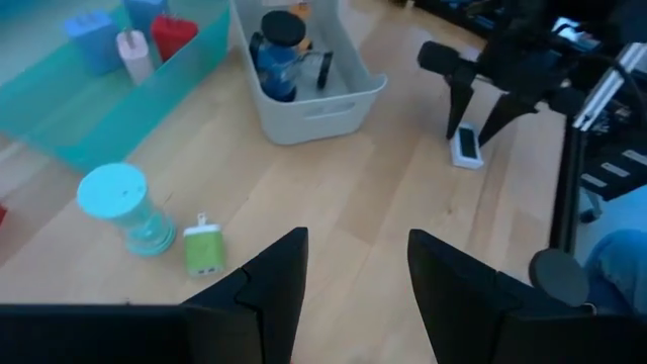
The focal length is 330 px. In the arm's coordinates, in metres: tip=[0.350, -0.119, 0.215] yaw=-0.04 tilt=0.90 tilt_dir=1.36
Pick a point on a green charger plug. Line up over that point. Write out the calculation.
Green charger plug: at (202, 248)
Where the gripper would land: (286, 326)
Offset right in the picture ≈ -0.080 m
Offset up in the picture ≈ 0.058 m
Picture right, in the arm's axes = (cos(yaw), sin(yaw)) = (cos(-0.04), sin(-0.04)) = (0.999, -0.040)
Picture up, in the arm's axes = (-sin(yaw), cos(yaw)) = (0.040, 0.999)
Move = offset right × picture right + offset up × picture up = -0.080 × (0.999, -0.040) + 0.058 × (0.040, 0.999) = (-0.078, 0.061) m
New position = tip + move = (0.350, -0.119) + (-0.078, 0.061) = (0.272, -0.058) m
Length of the move = √((-0.078)² + 0.061²) = 0.099 m
Lined up to begin with (within 0.02 m)? 0.099 ≥ 0.02, so no
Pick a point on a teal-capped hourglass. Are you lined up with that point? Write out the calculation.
Teal-capped hourglass: at (127, 206)
Where the gripper would land: (286, 326)
Offset right in the picture ≈ -0.125 m
Offset up in the picture ≈ 0.062 m
Picture right, in the arm's axes = (cos(yaw), sin(yaw)) = (cos(-0.04), sin(-0.04)) = (0.999, -0.040)
Picture up, in the arm's axes = (-sin(yaw), cos(yaw)) = (0.040, 0.999)
Move = offset right × picture right + offset up × picture up = -0.125 × (0.999, -0.040) + 0.062 × (0.040, 0.999) = (-0.122, 0.067) m
New position = tip + move = (0.350, -0.119) + (-0.122, 0.067) = (0.228, -0.052) m
Length of the move = √((-0.122)² + 0.067²) = 0.139 m
Lined up (within 0.02 m)? 0.139 ≥ 0.02, so no
